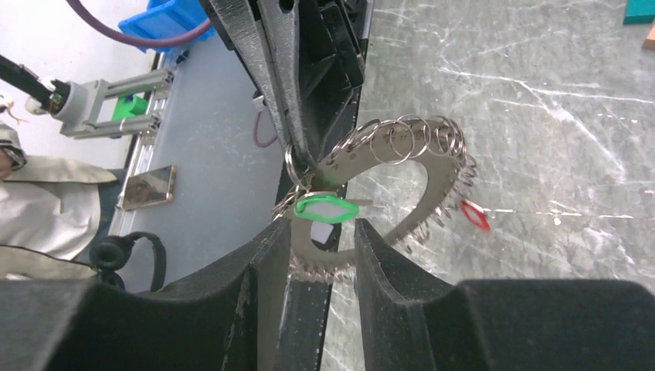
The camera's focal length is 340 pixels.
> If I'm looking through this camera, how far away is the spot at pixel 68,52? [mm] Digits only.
1626
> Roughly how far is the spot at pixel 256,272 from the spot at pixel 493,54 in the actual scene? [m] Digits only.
0.460
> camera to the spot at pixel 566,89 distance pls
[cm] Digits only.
38.1
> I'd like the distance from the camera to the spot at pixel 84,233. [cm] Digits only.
96.2
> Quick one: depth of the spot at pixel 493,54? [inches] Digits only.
17.1
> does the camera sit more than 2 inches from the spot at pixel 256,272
Yep
